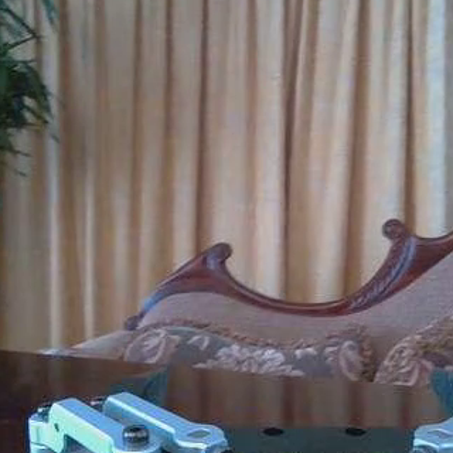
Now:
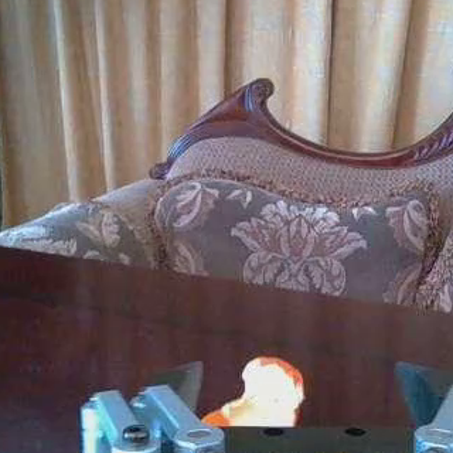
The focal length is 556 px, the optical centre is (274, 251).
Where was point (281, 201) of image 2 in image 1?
[234, 345]
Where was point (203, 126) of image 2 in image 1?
[171, 283]
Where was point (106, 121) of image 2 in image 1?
[90, 282]
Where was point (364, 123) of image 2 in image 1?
[318, 281]
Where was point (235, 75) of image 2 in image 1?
[205, 242]
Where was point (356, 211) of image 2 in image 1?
[298, 352]
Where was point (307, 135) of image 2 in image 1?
[267, 290]
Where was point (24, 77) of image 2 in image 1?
[20, 246]
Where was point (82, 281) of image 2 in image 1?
[42, 362]
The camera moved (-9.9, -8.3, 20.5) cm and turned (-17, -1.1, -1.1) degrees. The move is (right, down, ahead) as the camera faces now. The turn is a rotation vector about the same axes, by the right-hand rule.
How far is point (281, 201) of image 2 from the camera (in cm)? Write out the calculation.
Match in image 1: (234, 345)
Lens distortion: small
Without the rotation = (234, 345) rotated by (17, 1.1, 1.1) degrees = (245, 178)
Parallax in x = 245 - 281 = -36 px
Pixels from centre = 245 - 274 = -29 px
Depth = (focal length * move right - pixels from centre * move ahead) / parallax = (556 * (-9.9) - (-29) * 20.5) / (-36) = (-5504.4 - (-594.5)) / (-36) = -4909.9 / (-36) = 136.4 cm
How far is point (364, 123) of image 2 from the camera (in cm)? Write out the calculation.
Match in image 1: (318, 281)
Lens distortion: small
Without the rotation = (318, 281) rotated by (17, 1.1, 1.1) degrees = (331, 114)
Parallax in x = 331 - 364 = -33 px
Pixels from centre = 331 - 274 = 57 px
Depth = (focal length * move right - pixels from centre * move ahead) / parallax = (556 * (-9.9) - 57 * 20.5) / (-33) = (-5504.4 - 1168.5) / (-33) = -6672.9 / (-33) = 202.2 cm
